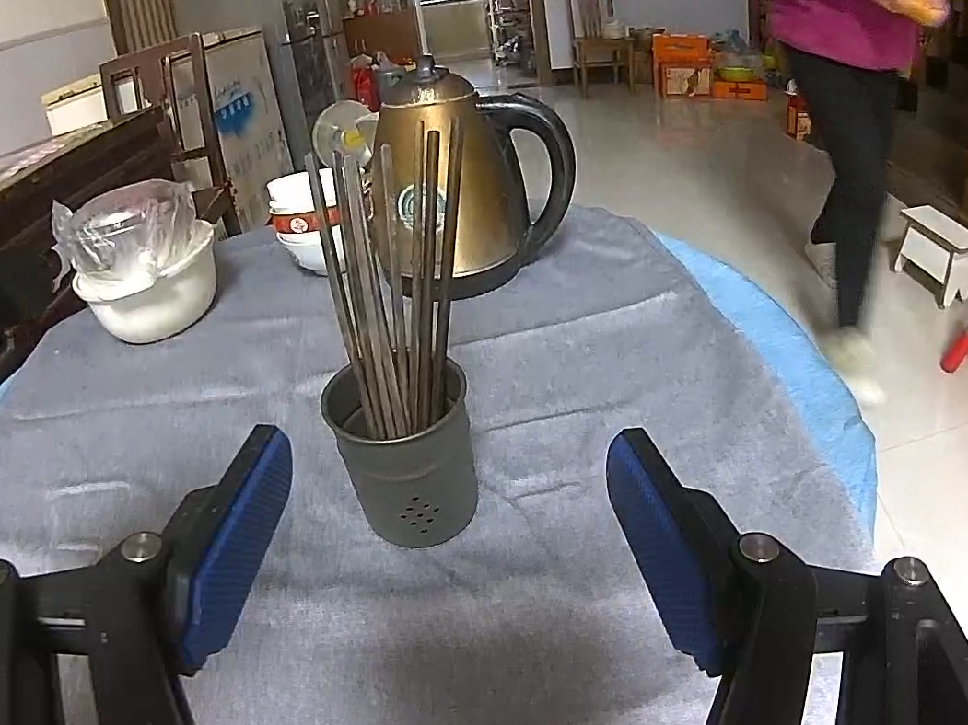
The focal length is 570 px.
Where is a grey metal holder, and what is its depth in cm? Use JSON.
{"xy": [401, 463], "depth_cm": 28.2}
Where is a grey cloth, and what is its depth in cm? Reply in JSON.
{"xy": [344, 693], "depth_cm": 24.0}
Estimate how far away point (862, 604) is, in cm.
6.1
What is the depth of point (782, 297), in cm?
149.2
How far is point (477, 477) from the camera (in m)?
0.35
